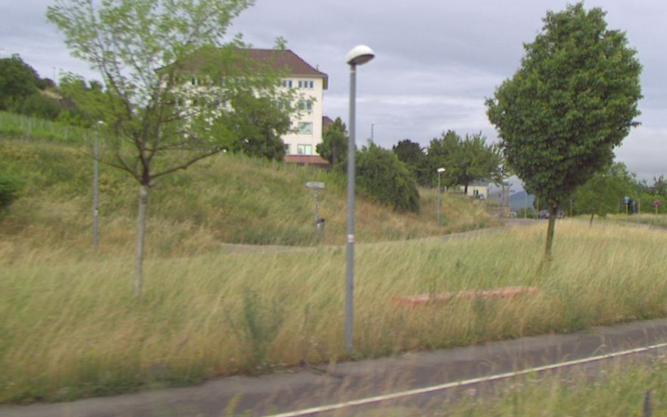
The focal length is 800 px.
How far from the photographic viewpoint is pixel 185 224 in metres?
29.6

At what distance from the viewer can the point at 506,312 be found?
13.2 m

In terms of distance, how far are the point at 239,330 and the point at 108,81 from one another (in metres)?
5.05

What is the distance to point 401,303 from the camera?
1336 cm

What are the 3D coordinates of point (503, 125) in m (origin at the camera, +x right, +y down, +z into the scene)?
(4.60, -2.15, 21.53)

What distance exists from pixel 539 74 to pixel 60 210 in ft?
64.2

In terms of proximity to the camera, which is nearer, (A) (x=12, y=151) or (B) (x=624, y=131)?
(B) (x=624, y=131)

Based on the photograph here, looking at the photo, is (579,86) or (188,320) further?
(579,86)

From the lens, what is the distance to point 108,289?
11.5 metres

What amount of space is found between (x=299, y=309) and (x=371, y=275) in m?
4.21

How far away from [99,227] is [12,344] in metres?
18.6

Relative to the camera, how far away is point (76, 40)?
1189 centimetres

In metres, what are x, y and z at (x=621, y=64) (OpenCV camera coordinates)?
(7.36, -3.54, 20.32)

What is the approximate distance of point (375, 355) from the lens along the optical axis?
36.6ft

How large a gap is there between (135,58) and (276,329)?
5.71 metres

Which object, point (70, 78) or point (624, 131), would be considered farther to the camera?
point (624, 131)

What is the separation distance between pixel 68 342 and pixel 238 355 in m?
2.05

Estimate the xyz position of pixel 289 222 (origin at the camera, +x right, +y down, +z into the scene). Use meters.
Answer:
(-2.04, 0.64, 38.33)

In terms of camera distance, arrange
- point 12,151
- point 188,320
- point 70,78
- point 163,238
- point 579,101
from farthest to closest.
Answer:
1. point 12,151
2. point 163,238
3. point 579,101
4. point 70,78
5. point 188,320

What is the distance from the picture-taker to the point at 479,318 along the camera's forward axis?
12.8 m

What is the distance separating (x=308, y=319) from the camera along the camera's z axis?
37.9ft

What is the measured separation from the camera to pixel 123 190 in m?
35.1

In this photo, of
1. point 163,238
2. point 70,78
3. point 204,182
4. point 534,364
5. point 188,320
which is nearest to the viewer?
point 188,320
